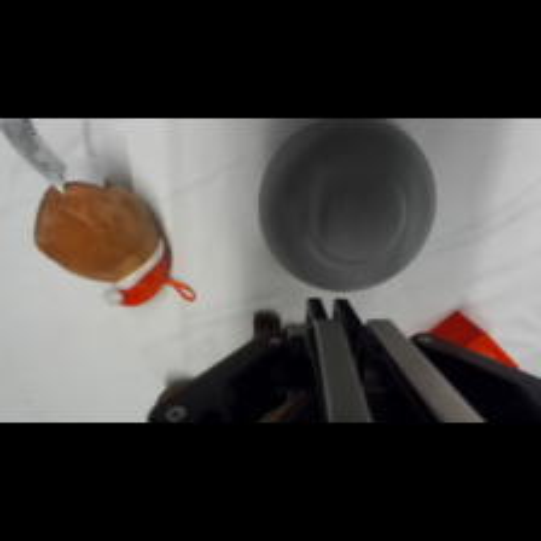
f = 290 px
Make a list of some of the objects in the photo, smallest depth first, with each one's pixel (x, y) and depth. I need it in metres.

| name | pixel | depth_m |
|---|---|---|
| brown plush toy | [88, 225] | 0.240 |
| brown object | [95, 233] | 0.242 |
| gray bowl | [344, 206] | 0.246 |
| red block | [460, 329] | 0.317 |
| brown object | [266, 322] | 0.337 |

